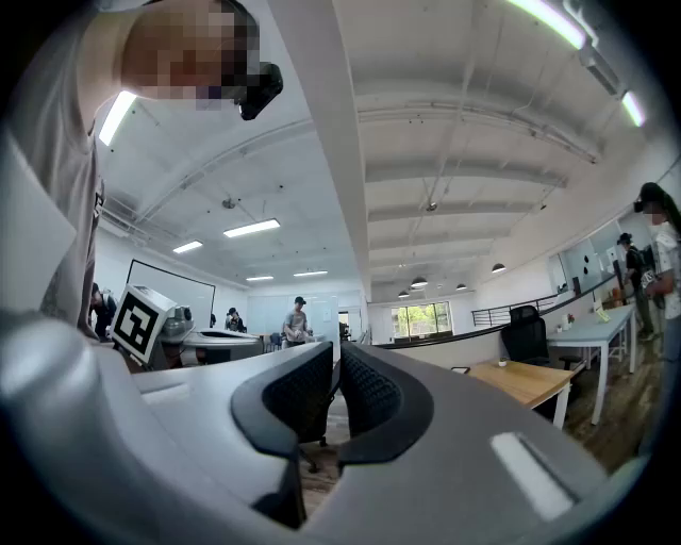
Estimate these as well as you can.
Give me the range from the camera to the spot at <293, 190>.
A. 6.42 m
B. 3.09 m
B
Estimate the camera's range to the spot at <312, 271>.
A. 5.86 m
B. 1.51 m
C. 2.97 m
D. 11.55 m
A
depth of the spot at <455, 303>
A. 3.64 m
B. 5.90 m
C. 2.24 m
B
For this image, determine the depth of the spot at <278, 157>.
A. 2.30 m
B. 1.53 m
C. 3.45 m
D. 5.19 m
A
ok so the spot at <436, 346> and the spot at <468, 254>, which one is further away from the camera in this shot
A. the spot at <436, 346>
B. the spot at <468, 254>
B
